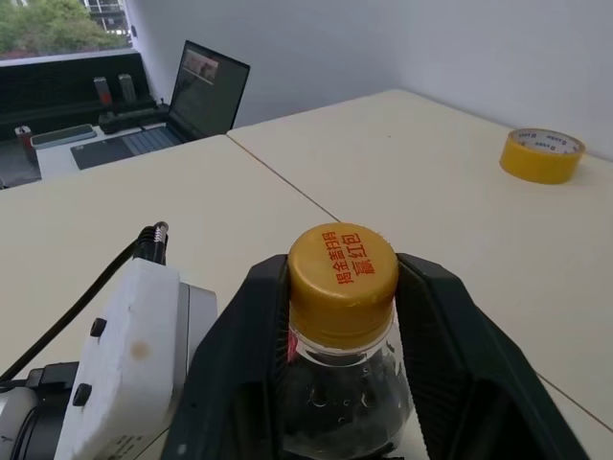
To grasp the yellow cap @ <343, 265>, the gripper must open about 24 mm.
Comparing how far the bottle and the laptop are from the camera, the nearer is the bottle.
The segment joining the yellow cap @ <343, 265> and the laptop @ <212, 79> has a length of 939 mm.
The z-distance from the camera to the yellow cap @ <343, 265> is 89 mm.
